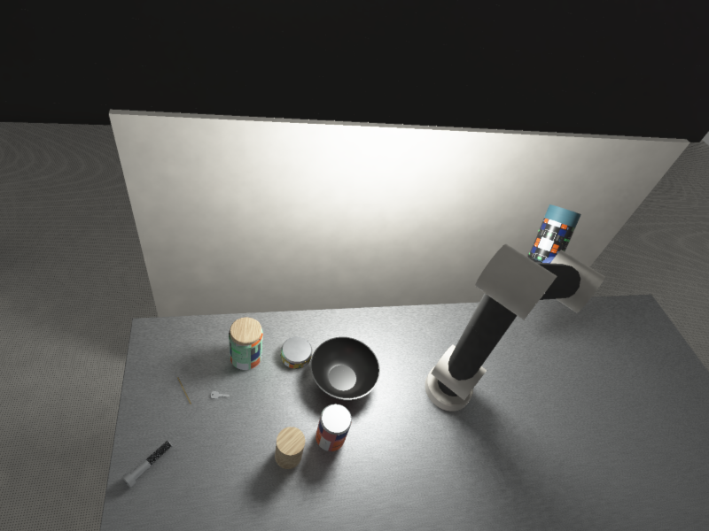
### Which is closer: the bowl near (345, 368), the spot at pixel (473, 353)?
The spot at pixel (473, 353)

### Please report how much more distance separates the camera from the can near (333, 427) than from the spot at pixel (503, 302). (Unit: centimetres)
Around 21.4 centimetres

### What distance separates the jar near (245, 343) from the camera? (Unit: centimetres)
Around 115.5 centimetres

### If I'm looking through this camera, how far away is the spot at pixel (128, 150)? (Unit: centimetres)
Around 122.8 centimetres

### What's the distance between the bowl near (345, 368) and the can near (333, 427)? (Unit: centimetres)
Around 24.4 centimetres

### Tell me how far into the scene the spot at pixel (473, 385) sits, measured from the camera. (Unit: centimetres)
Around 117.3 centimetres

